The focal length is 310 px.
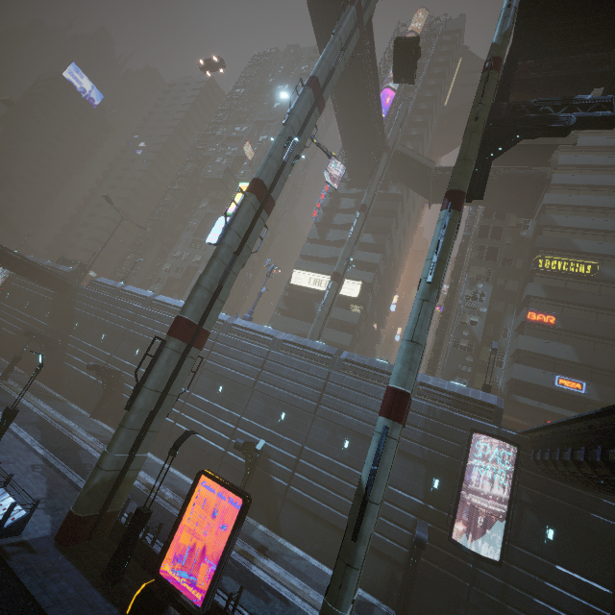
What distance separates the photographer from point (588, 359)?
2772cm

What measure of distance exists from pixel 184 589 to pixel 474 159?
67.7ft

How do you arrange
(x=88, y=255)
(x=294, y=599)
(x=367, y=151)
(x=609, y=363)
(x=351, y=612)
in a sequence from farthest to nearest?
(x=88, y=255) > (x=367, y=151) > (x=609, y=363) > (x=294, y=599) > (x=351, y=612)

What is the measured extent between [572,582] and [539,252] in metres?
29.0

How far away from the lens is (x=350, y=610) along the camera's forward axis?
9070 millimetres

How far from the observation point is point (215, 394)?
90.5 ft

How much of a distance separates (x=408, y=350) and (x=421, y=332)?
84cm

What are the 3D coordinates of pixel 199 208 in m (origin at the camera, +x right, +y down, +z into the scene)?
(-22.20, -20.43, 63.16)

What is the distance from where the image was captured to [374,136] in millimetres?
38125

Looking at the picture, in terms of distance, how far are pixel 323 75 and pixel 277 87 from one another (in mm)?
60248

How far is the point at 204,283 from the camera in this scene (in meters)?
15.8

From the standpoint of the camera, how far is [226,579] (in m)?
14.4

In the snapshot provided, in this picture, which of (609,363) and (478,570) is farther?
(609,363)

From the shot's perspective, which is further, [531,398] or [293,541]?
[531,398]

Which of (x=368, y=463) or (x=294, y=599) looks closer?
(x=368, y=463)

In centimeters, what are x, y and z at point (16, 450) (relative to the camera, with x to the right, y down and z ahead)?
(-1725, 847, 1825)

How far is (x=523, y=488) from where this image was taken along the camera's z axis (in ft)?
59.6

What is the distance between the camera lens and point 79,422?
27469 mm

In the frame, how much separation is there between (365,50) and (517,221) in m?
26.5

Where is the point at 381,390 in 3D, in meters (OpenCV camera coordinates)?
(5.51, 6.23, 23.03)

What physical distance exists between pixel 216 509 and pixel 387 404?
17.7 m

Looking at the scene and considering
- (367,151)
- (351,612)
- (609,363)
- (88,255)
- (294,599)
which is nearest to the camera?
(351,612)

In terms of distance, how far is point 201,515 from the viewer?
1961 cm
